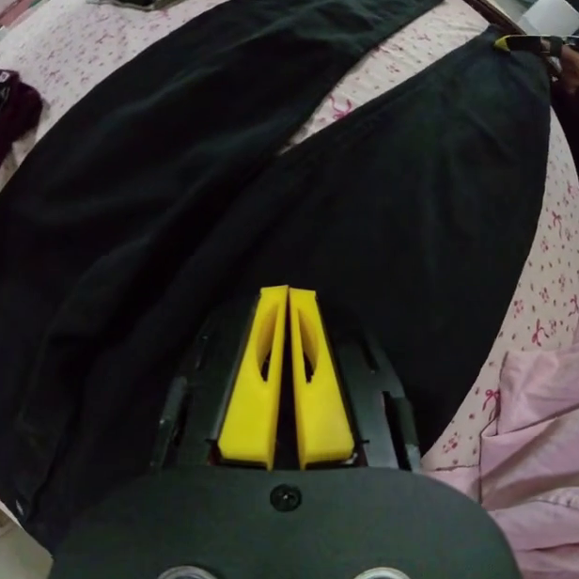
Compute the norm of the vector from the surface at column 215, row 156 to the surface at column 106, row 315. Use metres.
approx. 0.165 m

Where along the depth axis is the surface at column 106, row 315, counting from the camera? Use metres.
approx. 0.180 m

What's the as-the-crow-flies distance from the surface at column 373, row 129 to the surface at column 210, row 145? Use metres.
approx. 0.165 m

